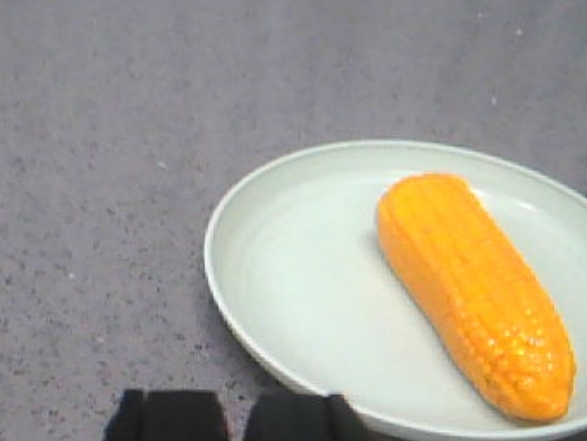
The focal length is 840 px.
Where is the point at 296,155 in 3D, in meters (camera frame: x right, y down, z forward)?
(0.002, -0.033, 0.430)

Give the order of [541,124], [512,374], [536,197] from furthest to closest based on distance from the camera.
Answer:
[541,124], [536,197], [512,374]

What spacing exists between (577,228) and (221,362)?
0.192 m

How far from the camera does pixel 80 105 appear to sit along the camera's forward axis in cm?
51.2

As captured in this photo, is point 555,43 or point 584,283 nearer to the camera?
point 584,283

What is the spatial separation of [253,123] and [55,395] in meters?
0.238

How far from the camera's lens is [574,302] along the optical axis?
15.40 inches

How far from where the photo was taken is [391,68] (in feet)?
1.937

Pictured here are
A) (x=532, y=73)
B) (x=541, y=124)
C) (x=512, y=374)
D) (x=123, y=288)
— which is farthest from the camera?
(x=532, y=73)

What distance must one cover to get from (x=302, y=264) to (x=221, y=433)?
292mm

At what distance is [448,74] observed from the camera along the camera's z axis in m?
0.586

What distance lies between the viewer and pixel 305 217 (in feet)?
1.384

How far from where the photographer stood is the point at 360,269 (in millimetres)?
397

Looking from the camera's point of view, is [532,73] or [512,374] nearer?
[512,374]

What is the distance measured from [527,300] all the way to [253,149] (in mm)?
202

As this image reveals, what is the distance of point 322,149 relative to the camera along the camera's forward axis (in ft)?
1.433

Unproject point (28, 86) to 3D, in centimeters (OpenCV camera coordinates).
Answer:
(-16.7, -8.4, 52.8)

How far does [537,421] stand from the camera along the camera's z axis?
31.6cm

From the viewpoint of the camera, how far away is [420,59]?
60.4 centimetres

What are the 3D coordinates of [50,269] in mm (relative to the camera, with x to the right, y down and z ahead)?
(-113, 23, 385)

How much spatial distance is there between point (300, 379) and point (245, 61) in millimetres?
326

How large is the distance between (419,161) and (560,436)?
0.187 m

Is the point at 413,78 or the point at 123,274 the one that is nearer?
the point at 123,274
